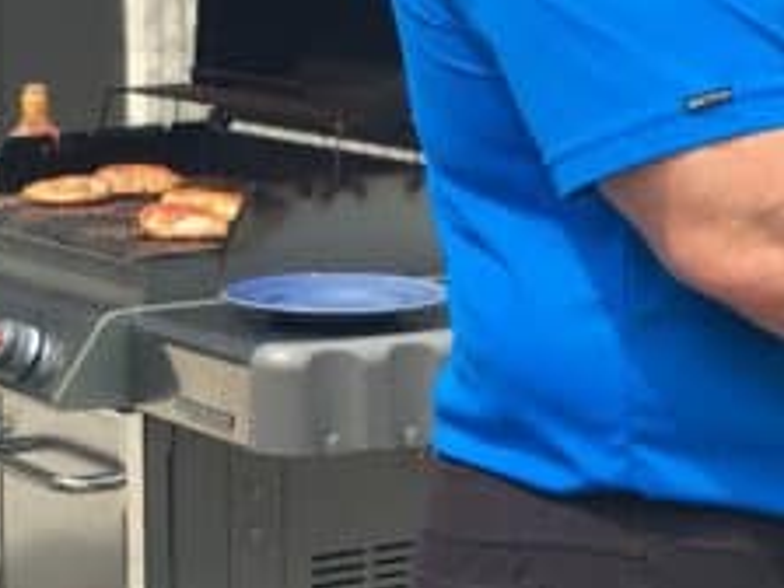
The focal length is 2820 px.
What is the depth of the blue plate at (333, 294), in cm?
367.2
